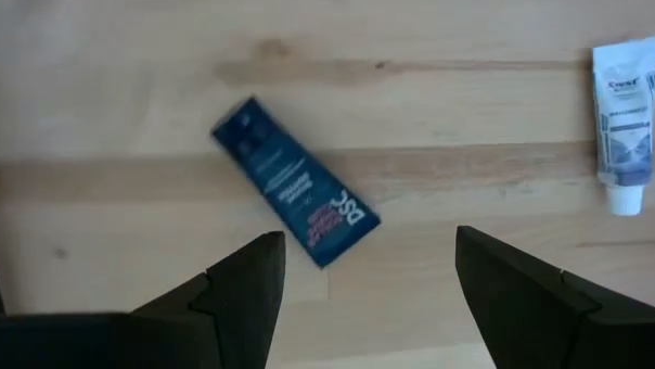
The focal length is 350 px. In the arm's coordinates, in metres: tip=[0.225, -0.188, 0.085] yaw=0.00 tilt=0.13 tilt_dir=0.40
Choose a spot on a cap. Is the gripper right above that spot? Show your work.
Cap: pixel (626, 195)
Going straight down, the gripper lands at: (334, 161)
Offset right in the image: about 0.177 m
Offset up in the image: about -0.023 m
Image right, in the arm's axes = (cos(yaw), sin(yaw)) = (cos(0.00), sin(0.00)) = (1.000, 0.000)
Image up, in the arm's axes = (-sin(yaw), cos(yaw)) = (0.000, 1.000)
Move = offset right * image right + offset up * image up = 0.177 * (1.000, 0.000) + (-0.023) * (0.000, 1.000) = (0.177, -0.023) m
New position = tip + move = (0.225, -0.188) + (0.177, -0.023) = (0.402, -0.211) m
Length of the move = sqrt(0.177^2 + (-0.023)^2) = 0.178 m
Lined up (within 0.02 m)? 0.178 >= 0.02, so no
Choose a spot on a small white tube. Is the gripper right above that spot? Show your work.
Small white tube: pixel (626, 61)
Going straight down, the gripper lands at: (334, 161)
Offset right in the image: about 0.167 m
Offset up in the image: about 0.055 m
Image right, in the arm's axes = (cos(yaw), sin(yaw)) = (cos(0.00), sin(0.00)) = (1.000, 0.000)
Image up, in the arm's axes = (-sin(yaw), cos(yaw)) = (0.000, 1.000)
Move = offset right * image right + offset up * image up = 0.167 * (1.000, 0.000) + 0.055 * (0.000, 1.000) = (0.167, 0.055) m
New position = tip + move = (0.225, -0.188) + (0.167, 0.055) = (0.392, -0.133) m
Length of the move = sqrt(0.167^2 + 0.055^2) = 0.176 m
Lined up (within 0.02 m)? 0.176 >= 0.02, so no
